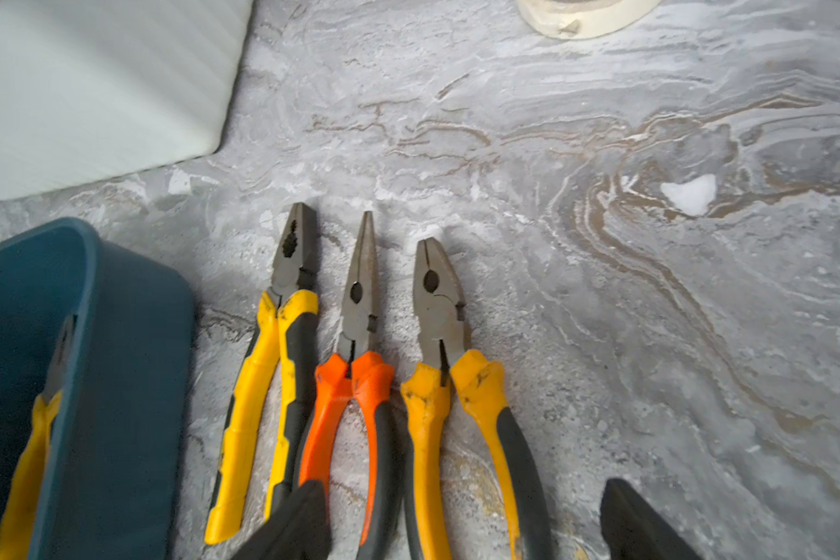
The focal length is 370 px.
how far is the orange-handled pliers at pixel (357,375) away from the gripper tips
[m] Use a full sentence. The distance separating the orange-handled pliers at pixel (357,375) from the fingertips is 0.098 meters.
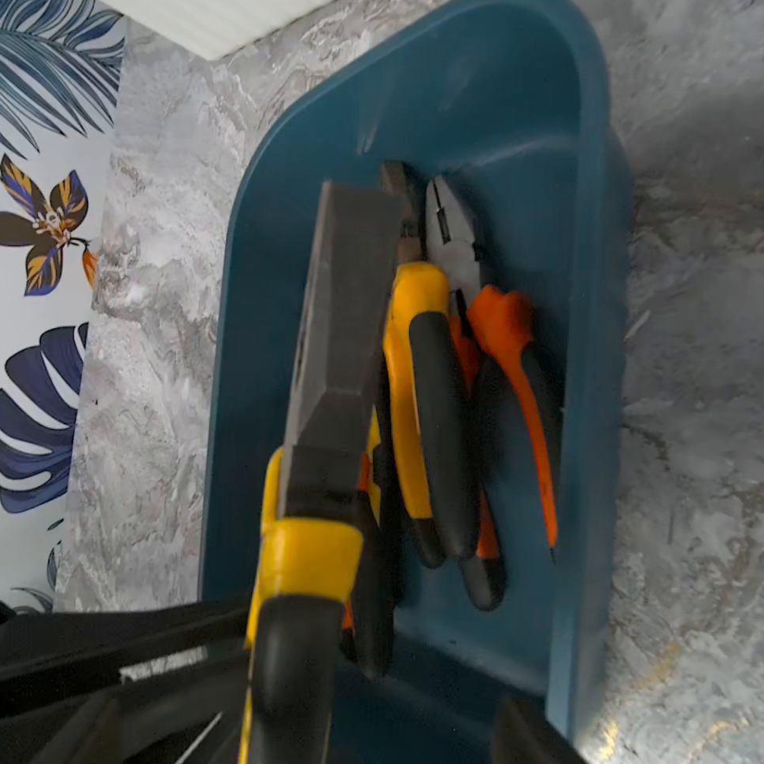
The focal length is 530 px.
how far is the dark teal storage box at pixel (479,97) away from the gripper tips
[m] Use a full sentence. The distance separating the dark teal storage box at pixel (479,97) from the fingertips is 0.199 meters.
